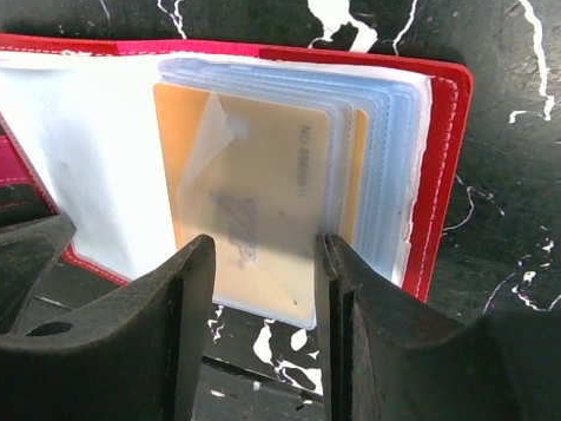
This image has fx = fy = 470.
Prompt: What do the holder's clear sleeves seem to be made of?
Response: They seem to be made of clear, flexible plastic.

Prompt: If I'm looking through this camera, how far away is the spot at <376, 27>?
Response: About 12.0cm

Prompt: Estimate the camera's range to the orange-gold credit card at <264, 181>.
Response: About 14.6cm

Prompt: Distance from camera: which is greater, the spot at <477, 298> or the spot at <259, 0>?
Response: The spot at <477, 298>

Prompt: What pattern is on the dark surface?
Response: White marble-like veins

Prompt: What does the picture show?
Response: A black gripper is over an open red-edged holder with clear sleeves and orange-tan cards inside, lying on a dark surface with white marks.

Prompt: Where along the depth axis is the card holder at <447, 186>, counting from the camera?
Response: About 13.9cm

